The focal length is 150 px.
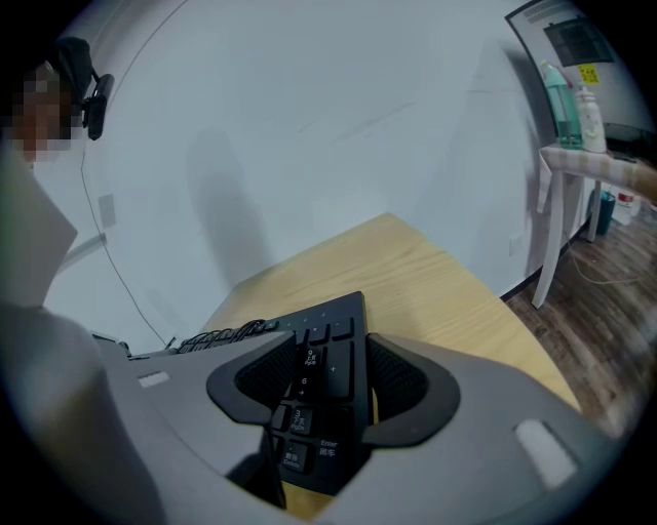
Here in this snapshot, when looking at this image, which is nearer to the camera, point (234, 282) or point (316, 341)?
point (316, 341)

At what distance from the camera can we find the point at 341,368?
3.90 inches

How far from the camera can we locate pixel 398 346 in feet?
0.268

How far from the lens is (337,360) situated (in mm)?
104

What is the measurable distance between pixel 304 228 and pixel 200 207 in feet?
1.212

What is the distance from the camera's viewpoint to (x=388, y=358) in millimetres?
80

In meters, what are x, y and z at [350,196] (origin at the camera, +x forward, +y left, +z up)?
(0.399, -0.056, 0.174)

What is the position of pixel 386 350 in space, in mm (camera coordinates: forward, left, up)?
(83, -34, -54)

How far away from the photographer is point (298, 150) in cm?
35.0

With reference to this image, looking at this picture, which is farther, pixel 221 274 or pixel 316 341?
pixel 221 274

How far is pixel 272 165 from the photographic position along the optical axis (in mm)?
368

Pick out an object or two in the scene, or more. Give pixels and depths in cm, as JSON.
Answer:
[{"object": "keyboard", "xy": [318, 359], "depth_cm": 10.8}]

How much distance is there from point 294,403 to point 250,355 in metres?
0.061

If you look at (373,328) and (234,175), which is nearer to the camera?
(373,328)

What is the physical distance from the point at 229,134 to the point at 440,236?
0.707 meters

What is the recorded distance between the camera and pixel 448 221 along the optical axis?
0.408m

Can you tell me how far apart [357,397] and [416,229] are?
45.6cm

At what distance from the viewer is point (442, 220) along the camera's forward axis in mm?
408
